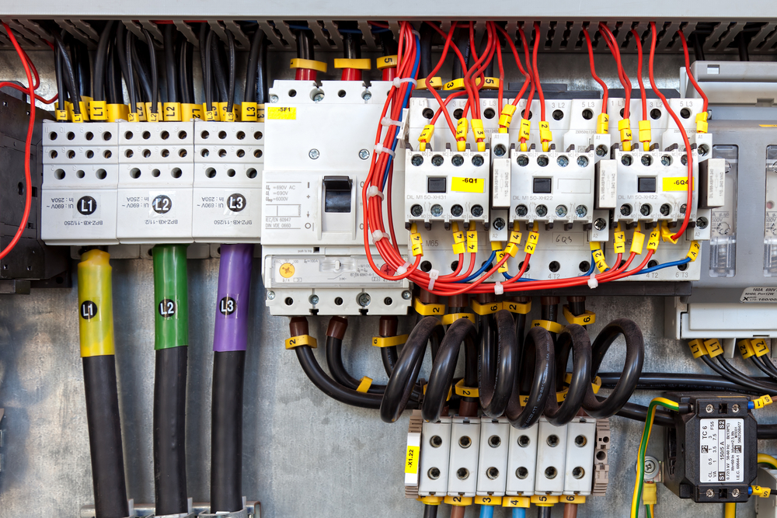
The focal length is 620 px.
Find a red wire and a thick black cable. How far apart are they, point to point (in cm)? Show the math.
Red wire: at (679, 127), depth ≈ 44.6 cm
Thick black cable: at (226, 432), depth ≈ 51.7 cm
Offset in the image plane ≈ 42.3 cm
Depth offset = 51.7 − 44.6 = 7.1 cm
Total distance = √(offset in the image plane² + depth offset²) = √(42.3² + 7.1²) = 42.9 cm
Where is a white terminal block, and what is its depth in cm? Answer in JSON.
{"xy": [79, 182], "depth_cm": 51.6}
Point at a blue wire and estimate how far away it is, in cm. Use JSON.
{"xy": [664, 265], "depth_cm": 45.6}
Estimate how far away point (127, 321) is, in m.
0.565
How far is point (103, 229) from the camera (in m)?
0.513
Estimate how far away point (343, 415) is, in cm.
56.3
